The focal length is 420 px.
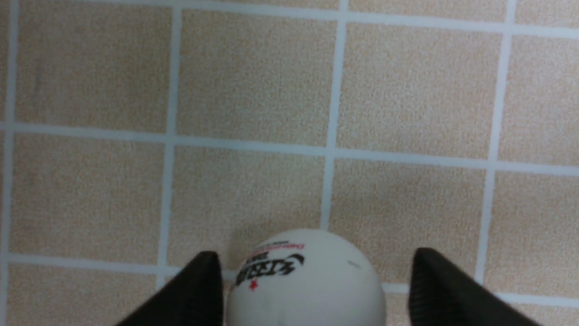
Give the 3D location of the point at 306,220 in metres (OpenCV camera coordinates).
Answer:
(0.005, 0.017, 0.121)

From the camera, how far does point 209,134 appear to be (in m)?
0.12

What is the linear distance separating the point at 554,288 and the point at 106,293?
130 millimetres

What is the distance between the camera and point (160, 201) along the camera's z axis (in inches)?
4.78

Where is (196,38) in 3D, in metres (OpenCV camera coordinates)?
(-0.026, -0.035, 0.119)

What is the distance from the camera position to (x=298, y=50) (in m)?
0.12

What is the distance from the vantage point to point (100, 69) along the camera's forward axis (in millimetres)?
120

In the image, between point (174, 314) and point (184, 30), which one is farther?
point (184, 30)

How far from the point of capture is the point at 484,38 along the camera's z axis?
117 mm

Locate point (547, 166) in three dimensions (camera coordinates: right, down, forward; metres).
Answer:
(0.073, 0.001, 0.119)

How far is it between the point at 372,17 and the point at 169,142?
67 millimetres

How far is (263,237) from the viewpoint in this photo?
12.1 cm

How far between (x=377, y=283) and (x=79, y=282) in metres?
0.09

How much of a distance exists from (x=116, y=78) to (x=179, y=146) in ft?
0.08

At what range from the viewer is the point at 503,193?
0.12 metres

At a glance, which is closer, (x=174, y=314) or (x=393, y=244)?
(x=174, y=314)

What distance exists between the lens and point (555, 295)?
12.0cm

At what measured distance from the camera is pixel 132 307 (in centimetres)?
12.3

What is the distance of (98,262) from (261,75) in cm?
7.1

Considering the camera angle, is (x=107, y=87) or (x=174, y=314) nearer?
(x=174, y=314)

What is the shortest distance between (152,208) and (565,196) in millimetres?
118
